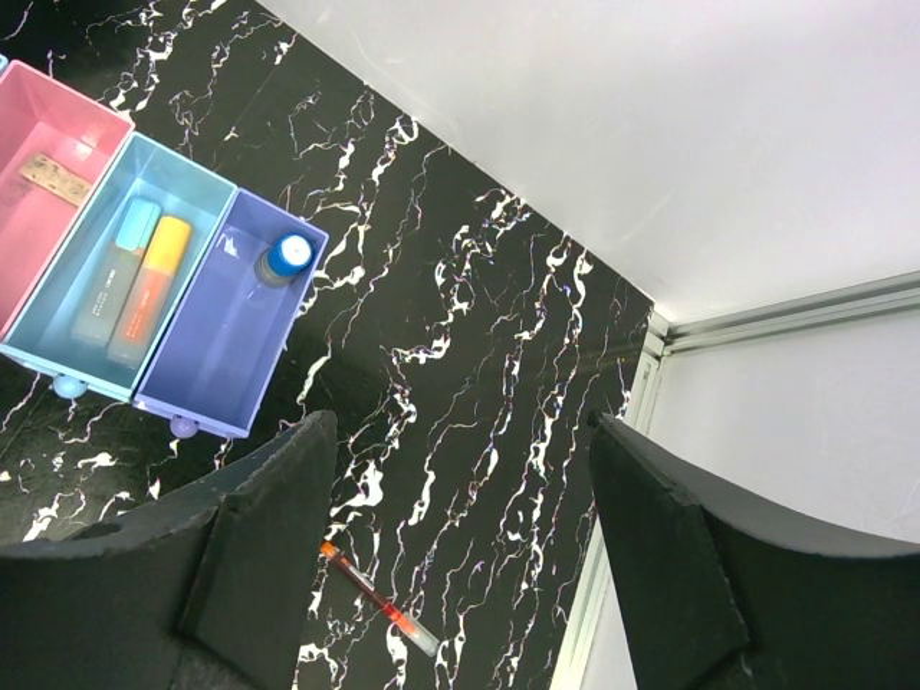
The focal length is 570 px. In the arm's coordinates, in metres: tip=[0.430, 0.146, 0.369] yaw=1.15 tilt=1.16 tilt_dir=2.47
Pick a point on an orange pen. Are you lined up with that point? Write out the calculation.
Orange pen: at (407, 624)
Going straight down, the gripper lands at: (245, 461)
Error right in the picture ≈ 0.145 m
Error up in the picture ≈ -0.139 m
Picture right, in the arm's axes = (cos(yaw), sin(yaw)) = (cos(1.15), sin(1.15)) = (0.408, 0.913)
Picture up, in the arm's axes = (-sin(yaw), cos(yaw)) = (-0.913, 0.408)
Move = error right × picture right + error up × picture up = 0.145 × (0.408, 0.913) + (-0.139) × (-0.913, 0.408) = (0.186, 0.076) m
Target = tip + move = (0.430, 0.146) + (0.186, 0.076) = (0.616, 0.222) m
Length of the move = √(0.186² + 0.076²) = 0.201 m
Lined up (within 0.02 m)? 0.201 ≥ 0.02, so no
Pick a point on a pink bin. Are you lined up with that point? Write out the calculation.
Pink bin: at (49, 121)
Going straight down, the gripper lands at: (245, 461)
Error right in the picture ≈ -0.159 m
Error up in the picture ≈ 0.242 m
Picture right, in the arm's axes = (cos(yaw), sin(yaw)) = (cos(1.15), sin(1.15)) = (0.408, 0.913)
Picture up, in the arm's axes = (-sin(yaw), cos(yaw)) = (-0.913, 0.408)
Move = error right × picture right + error up × picture up = -0.159 × (0.408, 0.913) + 0.242 × (-0.913, 0.408) = (-0.286, -0.046) m
Target = tip + move = (0.430, 0.146) + (-0.286, -0.046) = (0.144, 0.100) m
Length of the move = √((-0.286)² + (-0.046)²) = 0.290 m
Lined up (within 0.02 m)? 0.290 ≥ 0.02, so no
